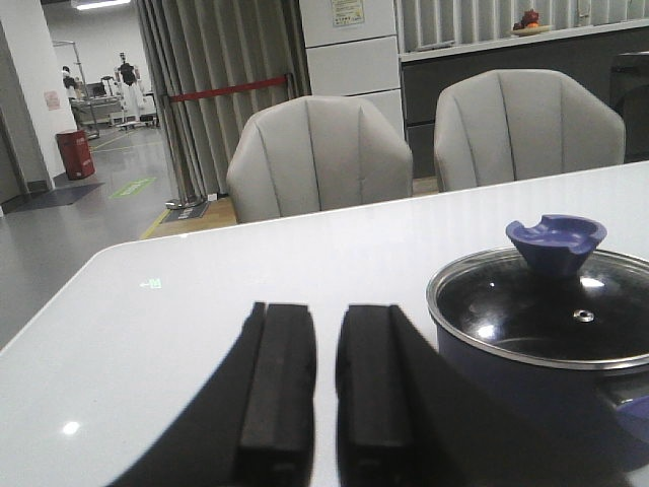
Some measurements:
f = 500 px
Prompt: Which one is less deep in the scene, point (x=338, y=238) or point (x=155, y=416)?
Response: point (x=155, y=416)

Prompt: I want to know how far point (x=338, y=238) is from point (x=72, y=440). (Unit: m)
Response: 0.433 metres

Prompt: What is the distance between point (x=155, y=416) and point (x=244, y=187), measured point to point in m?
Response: 0.798 metres

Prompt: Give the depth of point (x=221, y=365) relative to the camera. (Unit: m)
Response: 0.089 metres

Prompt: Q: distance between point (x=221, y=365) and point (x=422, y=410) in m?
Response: 0.036 metres

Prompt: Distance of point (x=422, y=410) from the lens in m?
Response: 0.078 metres

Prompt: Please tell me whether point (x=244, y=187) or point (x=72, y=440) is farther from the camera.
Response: point (x=244, y=187)

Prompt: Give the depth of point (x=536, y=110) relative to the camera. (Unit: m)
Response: 1.269 metres

